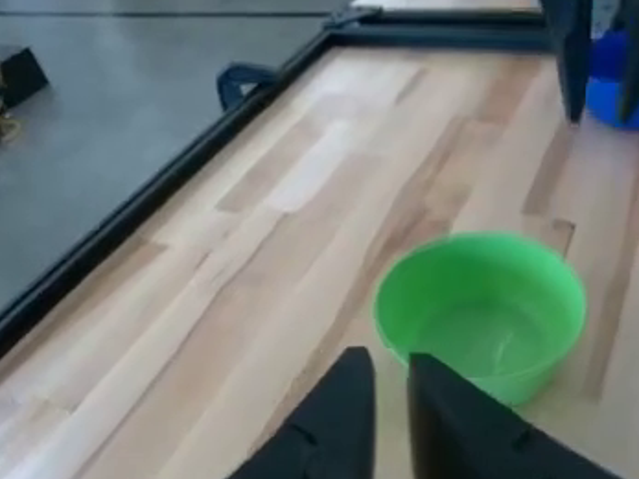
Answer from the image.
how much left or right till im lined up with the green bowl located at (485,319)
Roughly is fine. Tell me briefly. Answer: About 8 centimetres right.
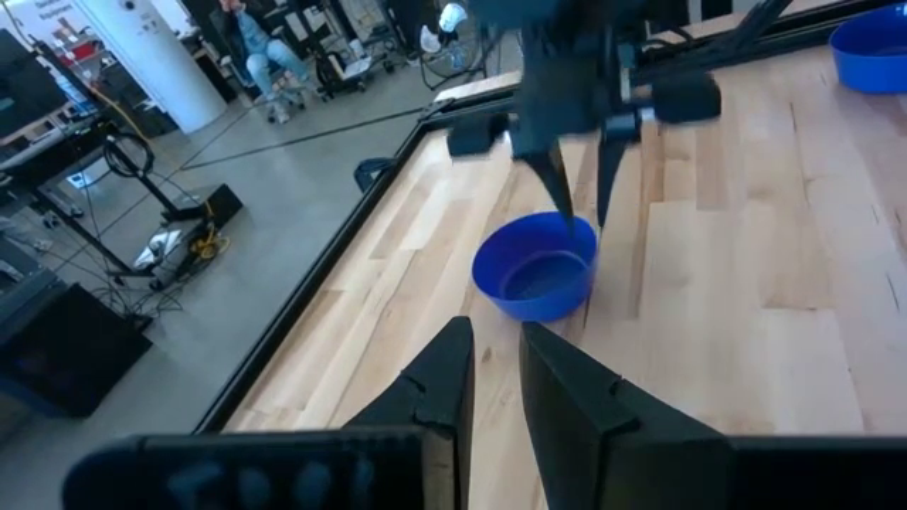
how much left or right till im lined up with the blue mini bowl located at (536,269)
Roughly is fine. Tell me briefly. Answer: About 7 centimetres right.
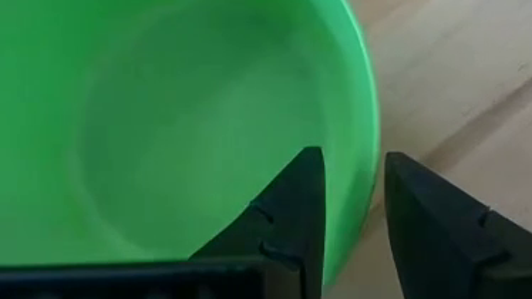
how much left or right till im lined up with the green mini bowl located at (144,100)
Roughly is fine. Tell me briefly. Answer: About 7 centimetres left.
